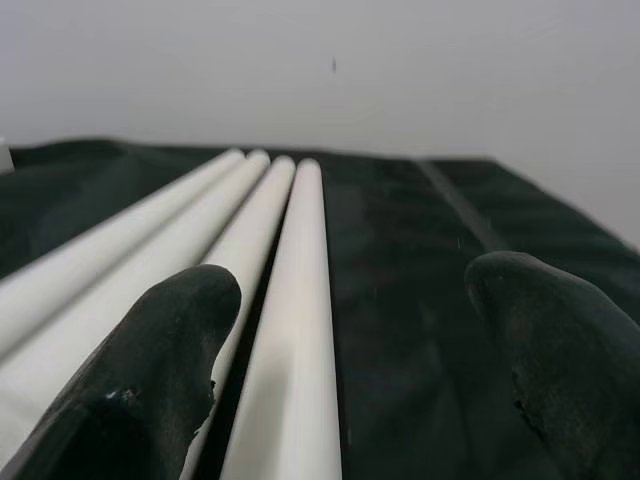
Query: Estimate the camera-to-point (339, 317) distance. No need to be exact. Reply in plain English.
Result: Looks like 9 inches.
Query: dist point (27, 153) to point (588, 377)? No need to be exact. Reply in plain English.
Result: That's roughly 23 inches.
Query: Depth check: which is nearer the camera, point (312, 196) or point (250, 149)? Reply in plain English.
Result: Pretty sure it's point (312, 196).
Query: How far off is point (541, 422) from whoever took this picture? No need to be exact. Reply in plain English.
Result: Depth: 3 inches.
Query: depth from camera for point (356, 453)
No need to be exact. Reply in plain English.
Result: 6 inches, roughly.
